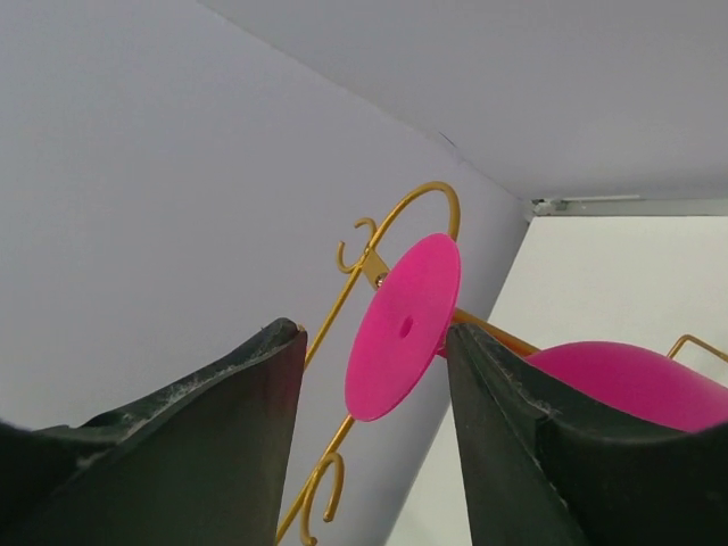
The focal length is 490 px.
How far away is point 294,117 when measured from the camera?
2.146 ft

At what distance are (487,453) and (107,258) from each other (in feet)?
1.99

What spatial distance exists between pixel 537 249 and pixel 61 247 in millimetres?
605

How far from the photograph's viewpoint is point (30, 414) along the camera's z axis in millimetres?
588

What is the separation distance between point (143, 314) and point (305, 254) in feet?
0.71

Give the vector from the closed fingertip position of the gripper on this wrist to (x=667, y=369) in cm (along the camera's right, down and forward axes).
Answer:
(12.8, 2.4, 5.7)

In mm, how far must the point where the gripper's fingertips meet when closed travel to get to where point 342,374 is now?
585

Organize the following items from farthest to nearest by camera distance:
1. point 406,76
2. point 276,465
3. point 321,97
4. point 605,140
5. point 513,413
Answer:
point 321,97, point 406,76, point 605,140, point 276,465, point 513,413

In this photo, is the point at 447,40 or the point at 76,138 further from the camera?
the point at 76,138

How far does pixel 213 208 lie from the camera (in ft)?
2.08

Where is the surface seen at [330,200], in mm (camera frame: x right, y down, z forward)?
(-45, -100, 683)

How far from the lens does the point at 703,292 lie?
0.44m

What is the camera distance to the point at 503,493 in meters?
0.08

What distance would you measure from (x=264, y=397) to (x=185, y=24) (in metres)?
0.63

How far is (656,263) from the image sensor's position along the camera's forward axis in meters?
0.49

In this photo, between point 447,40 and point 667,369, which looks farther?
point 447,40

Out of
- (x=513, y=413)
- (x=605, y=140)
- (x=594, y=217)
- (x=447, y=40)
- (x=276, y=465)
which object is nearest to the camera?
(x=513, y=413)

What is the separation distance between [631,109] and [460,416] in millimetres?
403

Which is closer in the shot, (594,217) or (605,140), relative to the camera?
(605,140)

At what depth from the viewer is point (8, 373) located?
1.892ft

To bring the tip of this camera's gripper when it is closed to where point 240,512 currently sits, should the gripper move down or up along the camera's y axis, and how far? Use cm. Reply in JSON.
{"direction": "down", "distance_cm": 2.5}

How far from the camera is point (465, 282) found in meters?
0.77

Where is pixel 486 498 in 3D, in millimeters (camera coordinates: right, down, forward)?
(24, 45, 96)

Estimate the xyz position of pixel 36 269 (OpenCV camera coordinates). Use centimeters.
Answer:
(-37.6, -0.5, 57.6)

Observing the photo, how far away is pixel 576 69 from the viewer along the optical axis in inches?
15.75

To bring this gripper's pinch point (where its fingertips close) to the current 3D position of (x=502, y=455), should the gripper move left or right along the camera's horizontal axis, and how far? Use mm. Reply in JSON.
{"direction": "right", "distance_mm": 20}

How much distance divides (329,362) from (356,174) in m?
0.27
